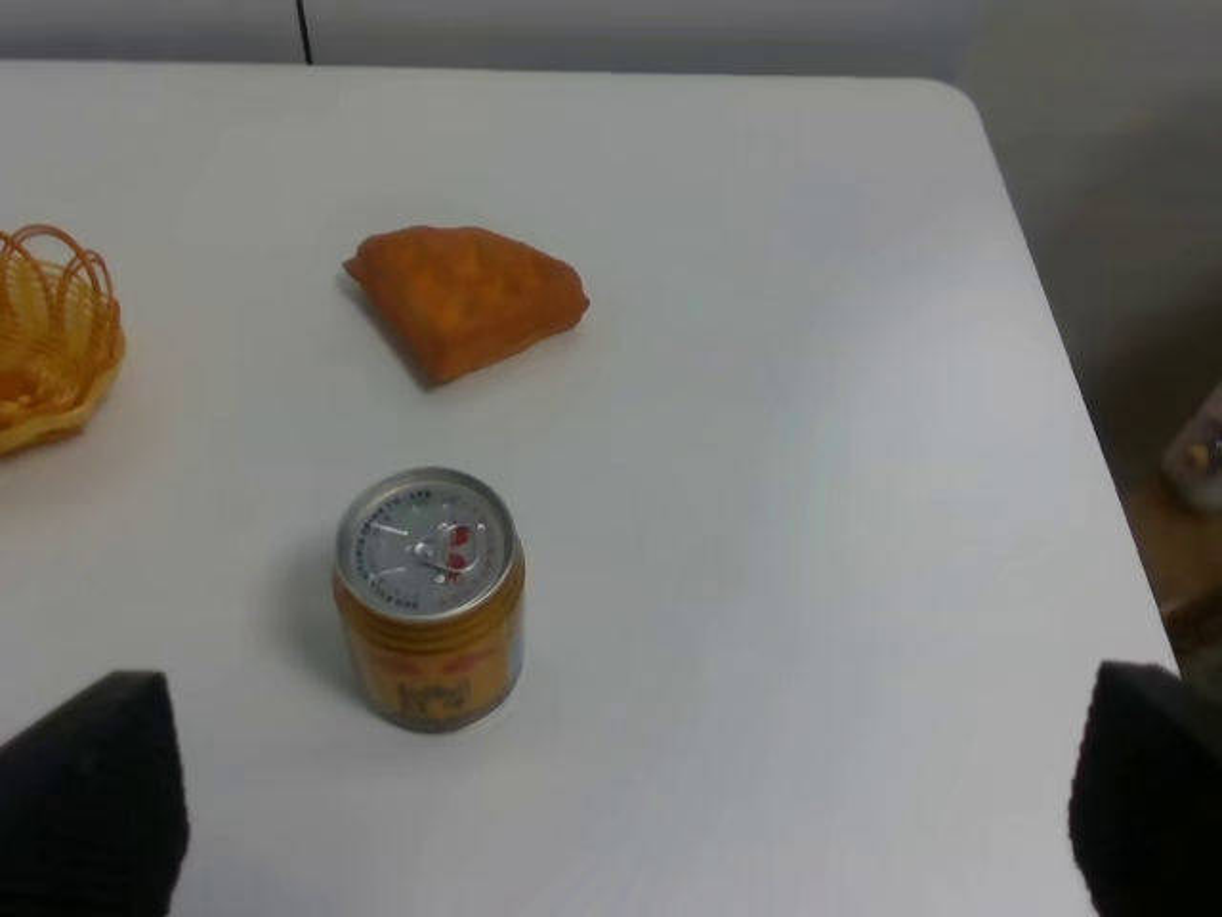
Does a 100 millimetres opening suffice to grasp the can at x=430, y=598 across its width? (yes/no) Yes.
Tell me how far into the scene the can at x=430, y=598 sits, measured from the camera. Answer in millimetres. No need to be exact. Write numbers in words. Three hundred seventy-three millimetres.
